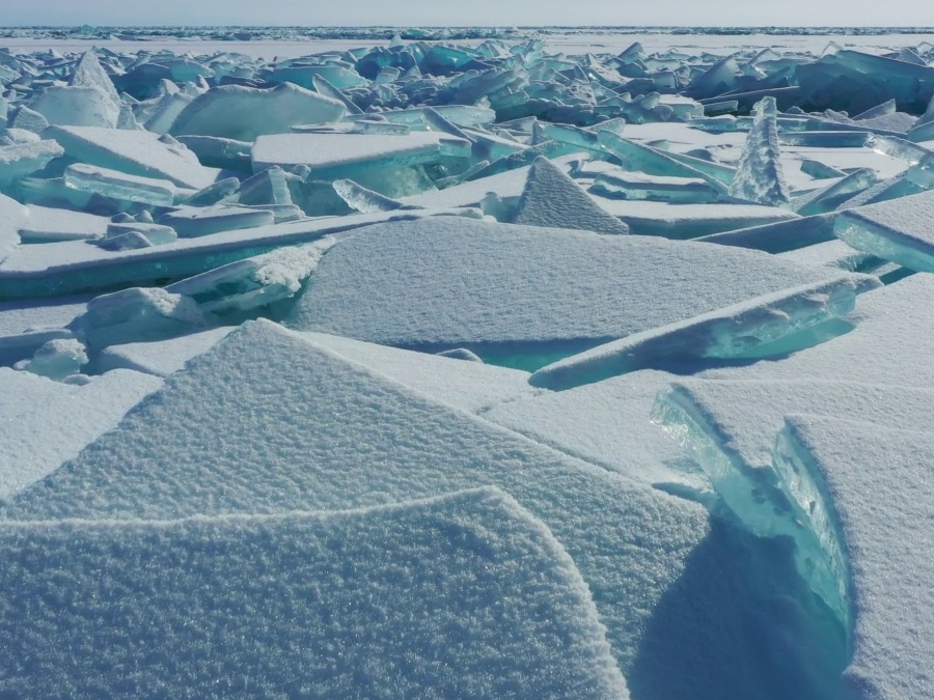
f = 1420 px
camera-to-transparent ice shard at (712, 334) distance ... 15.4 feet
